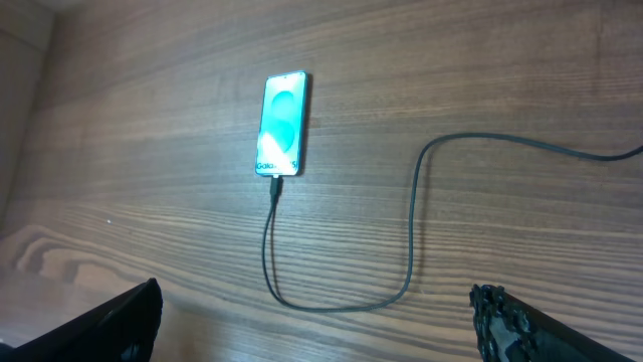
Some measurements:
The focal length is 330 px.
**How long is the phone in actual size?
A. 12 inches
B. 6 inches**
B. 6 inches

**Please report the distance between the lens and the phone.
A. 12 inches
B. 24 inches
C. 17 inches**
C. 17 inches

